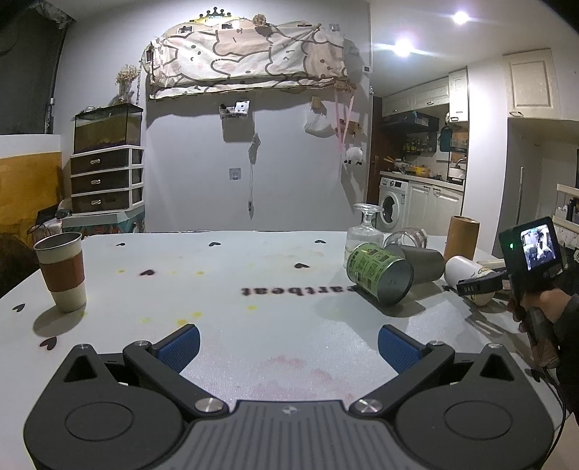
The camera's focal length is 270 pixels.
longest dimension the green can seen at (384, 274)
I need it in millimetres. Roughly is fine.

approximately 103 millimetres

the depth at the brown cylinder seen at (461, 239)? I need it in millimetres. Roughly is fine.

approximately 452 millimetres

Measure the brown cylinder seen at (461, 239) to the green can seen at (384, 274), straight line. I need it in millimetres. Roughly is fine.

approximately 250 millimetres

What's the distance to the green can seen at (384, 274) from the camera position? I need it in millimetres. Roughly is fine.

approximately 340 millimetres

